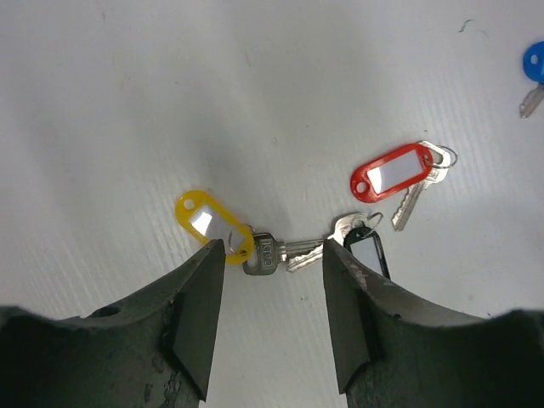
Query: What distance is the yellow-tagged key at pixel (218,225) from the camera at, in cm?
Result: approximately 17.9 cm
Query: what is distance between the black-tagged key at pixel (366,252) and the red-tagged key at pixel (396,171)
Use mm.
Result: approximately 48 mm
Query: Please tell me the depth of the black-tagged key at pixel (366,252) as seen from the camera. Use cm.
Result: approximately 18.8 cm
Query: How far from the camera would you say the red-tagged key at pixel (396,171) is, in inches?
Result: approximately 7.2 in
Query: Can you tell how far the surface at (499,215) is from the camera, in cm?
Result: approximately 19.7 cm
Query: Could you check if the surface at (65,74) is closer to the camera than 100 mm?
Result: no
